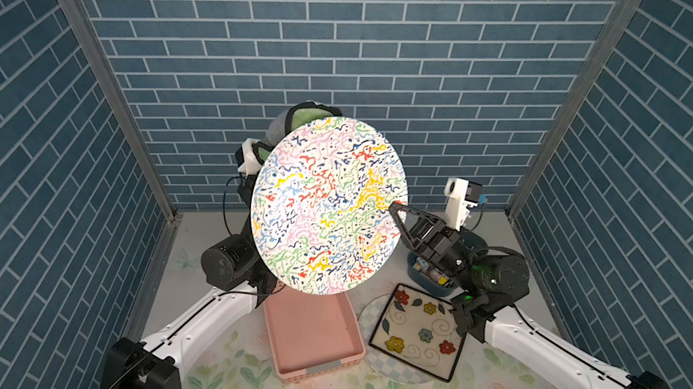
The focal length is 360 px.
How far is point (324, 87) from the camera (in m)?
0.936
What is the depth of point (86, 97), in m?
0.842
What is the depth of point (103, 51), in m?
0.858
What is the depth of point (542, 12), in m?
0.808
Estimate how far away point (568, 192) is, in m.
0.999
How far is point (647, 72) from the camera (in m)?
0.754
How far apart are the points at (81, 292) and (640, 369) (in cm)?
124.4
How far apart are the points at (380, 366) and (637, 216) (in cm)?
65.8
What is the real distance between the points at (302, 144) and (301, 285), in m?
0.195
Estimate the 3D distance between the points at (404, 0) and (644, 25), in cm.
50.4
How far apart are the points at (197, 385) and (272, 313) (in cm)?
24.8
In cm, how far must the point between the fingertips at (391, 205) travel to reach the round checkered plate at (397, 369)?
49.1
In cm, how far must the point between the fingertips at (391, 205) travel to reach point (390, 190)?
2.5
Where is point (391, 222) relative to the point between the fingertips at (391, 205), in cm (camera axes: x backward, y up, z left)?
-0.3, -2.5, -0.1
